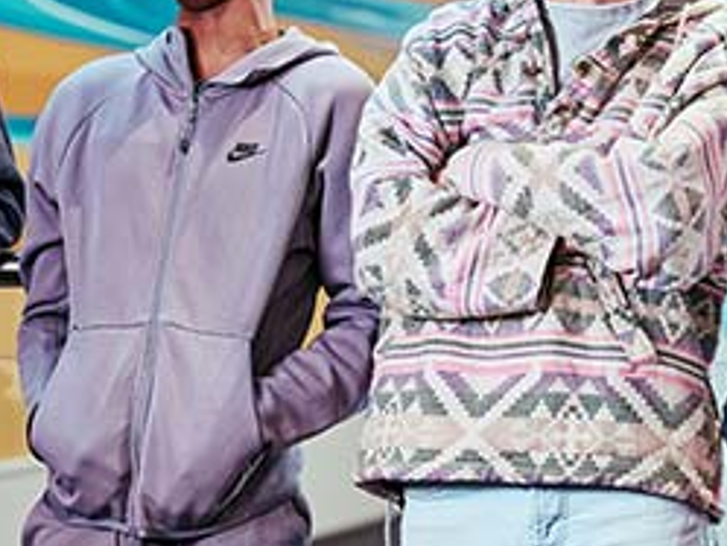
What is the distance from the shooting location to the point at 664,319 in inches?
99.0

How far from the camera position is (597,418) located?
246 centimetres

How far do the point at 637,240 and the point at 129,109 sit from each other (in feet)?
2.17

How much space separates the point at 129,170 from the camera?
2789 mm

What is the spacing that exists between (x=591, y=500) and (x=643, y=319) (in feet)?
0.59

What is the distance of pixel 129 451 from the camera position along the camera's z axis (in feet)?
8.91

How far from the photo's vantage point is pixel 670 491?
2.47 metres

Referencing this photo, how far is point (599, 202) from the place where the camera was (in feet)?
7.98

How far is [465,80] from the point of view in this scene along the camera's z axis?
8.51 feet

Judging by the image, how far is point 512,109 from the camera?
256cm

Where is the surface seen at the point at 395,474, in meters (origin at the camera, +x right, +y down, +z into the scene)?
(0.03, 0.20, 2.56)

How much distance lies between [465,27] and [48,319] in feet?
1.89

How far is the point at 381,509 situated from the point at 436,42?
70cm

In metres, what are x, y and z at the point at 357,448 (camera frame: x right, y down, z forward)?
(-0.01, 0.19, 2.90)

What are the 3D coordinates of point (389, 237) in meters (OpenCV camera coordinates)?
(0.03, -0.03, 2.53)

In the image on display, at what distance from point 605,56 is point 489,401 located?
0.35m

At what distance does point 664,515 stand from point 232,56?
2.37 feet

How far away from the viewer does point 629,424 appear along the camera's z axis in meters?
2.46
